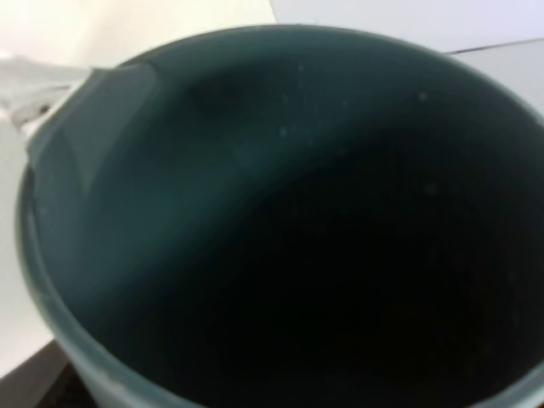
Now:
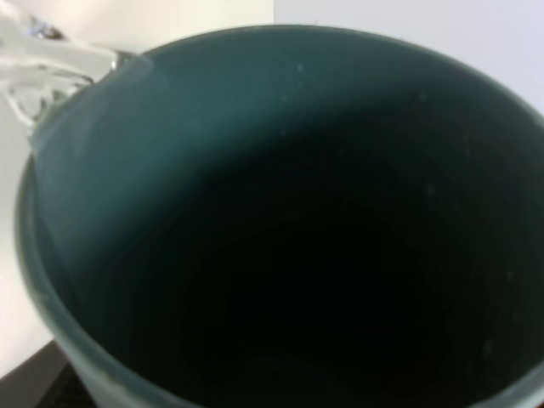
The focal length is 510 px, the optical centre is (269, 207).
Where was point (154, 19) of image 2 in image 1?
[140, 37]
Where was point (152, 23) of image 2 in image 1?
[139, 41]
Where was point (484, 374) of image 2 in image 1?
on the gripper
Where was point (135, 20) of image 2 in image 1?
[122, 45]
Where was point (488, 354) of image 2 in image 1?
on the gripper
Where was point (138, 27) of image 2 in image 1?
[126, 50]
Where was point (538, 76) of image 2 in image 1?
out of view
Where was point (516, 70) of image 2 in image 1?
out of view
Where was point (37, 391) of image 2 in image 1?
on the gripper
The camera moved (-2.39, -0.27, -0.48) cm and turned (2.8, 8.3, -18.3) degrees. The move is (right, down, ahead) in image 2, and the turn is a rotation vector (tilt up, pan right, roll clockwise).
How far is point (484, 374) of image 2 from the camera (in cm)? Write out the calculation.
In image 1: it moves with the camera, so can't triangulate
Estimated depth ≈ 10.9 cm
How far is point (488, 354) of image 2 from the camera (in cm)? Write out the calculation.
In image 1: it moves with the camera, so can't triangulate
Estimated depth ≈ 10.7 cm
